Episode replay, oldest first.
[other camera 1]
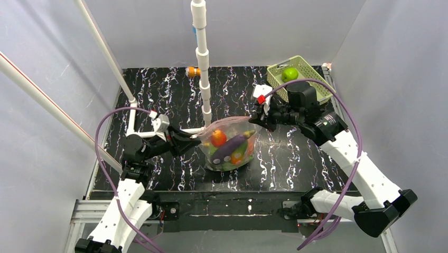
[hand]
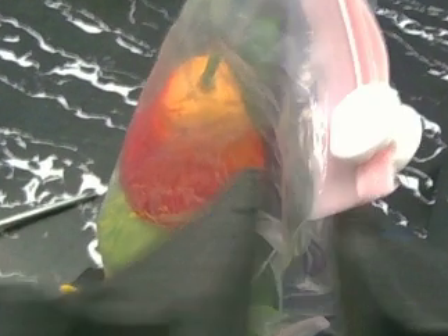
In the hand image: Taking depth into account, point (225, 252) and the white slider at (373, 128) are 3 centimeters apart.
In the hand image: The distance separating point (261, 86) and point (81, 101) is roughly 36 centimeters.
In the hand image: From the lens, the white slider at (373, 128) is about 10 centimeters away.
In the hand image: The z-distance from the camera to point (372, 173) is 10 centimeters.
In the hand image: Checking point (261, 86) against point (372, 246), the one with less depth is point (372, 246).
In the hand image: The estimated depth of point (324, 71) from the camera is 12 centimeters.
